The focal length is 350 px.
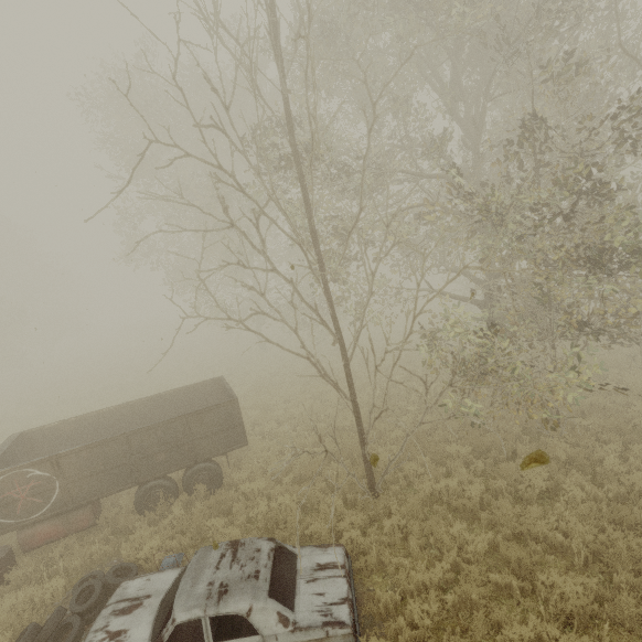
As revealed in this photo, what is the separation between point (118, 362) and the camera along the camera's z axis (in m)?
29.3

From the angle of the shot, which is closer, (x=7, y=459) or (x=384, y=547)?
(x=384, y=547)

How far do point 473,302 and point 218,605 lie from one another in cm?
1110

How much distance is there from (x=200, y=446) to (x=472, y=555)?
275 inches

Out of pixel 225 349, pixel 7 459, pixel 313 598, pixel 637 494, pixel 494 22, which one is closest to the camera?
pixel 313 598

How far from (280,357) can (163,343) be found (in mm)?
18892

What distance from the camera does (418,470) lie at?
28.8 feet

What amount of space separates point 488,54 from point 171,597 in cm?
1611

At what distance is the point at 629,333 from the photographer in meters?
9.65

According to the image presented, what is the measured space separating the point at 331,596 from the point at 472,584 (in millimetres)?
2378

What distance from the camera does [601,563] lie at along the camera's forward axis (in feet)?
19.5

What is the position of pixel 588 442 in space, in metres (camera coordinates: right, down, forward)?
(6.69, 3.07, 8.57)

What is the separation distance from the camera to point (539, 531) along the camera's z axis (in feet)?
21.2

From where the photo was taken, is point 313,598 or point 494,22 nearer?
point 313,598

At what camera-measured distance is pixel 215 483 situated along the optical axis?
9867 millimetres

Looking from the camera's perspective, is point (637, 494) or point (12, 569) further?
point (12, 569)

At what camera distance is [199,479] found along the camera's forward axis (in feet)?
31.7

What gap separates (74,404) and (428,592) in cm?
2115

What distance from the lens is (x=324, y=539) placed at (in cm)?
734

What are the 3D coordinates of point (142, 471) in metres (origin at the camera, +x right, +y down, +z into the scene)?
(-4.59, 3.92, 9.10)

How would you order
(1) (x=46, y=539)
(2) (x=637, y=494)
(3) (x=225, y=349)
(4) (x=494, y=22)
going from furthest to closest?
(3) (x=225, y=349) > (4) (x=494, y=22) > (1) (x=46, y=539) > (2) (x=637, y=494)

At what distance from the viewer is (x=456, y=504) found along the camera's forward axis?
7.46 m

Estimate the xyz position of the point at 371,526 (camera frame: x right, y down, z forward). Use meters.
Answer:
(1.13, 4.63, 7.73)
